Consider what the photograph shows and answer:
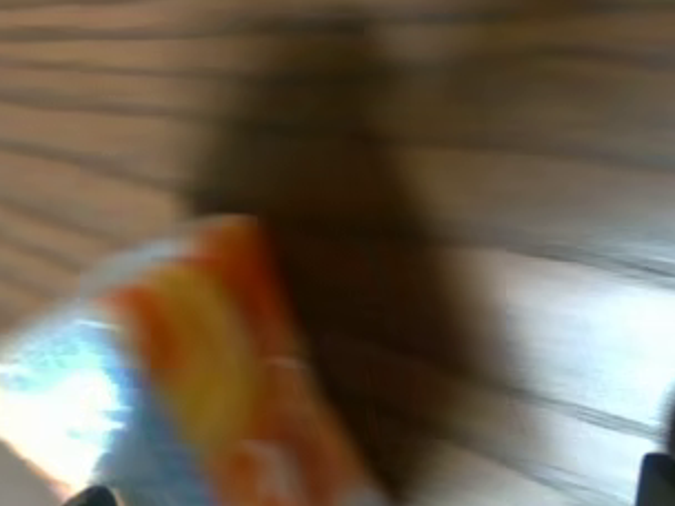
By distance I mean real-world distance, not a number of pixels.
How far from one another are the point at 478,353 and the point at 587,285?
0.074 ft

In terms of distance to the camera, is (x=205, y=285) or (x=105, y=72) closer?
(x=205, y=285)

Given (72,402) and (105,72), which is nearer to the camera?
(72,402)

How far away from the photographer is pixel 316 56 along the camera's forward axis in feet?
0.345

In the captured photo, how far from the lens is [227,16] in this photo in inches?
4.42

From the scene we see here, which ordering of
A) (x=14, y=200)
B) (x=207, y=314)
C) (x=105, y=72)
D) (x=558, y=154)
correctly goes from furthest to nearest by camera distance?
(x=14, y=200)
(x=105, y=72)
(x=207, y=314)
(x=558, y=154)

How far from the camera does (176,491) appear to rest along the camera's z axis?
99 millimetres

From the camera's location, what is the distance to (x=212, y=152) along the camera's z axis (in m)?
0.128

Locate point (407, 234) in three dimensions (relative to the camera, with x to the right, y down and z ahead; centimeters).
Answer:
(1.1, -0.3, 10.8)

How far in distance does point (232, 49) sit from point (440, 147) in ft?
0.127

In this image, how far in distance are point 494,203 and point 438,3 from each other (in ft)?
0.088

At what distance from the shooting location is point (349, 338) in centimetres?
12.6

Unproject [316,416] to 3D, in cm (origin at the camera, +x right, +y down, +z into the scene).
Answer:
(-0.4, 2.9, 13.0)

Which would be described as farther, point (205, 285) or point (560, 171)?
point (205, 285)

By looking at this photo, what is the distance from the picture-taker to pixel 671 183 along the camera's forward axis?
3.22 inches

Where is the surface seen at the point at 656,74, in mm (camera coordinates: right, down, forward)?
(35, -20, 78)

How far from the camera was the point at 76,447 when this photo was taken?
10.1cm

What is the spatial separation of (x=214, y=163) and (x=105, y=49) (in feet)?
0.100

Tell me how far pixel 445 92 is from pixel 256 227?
47 millimetres

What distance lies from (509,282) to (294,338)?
4.6 centimetres

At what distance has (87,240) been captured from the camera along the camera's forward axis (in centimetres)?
16.5

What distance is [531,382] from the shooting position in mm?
106

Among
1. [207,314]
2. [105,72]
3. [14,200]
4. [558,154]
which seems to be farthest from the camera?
[14,200]
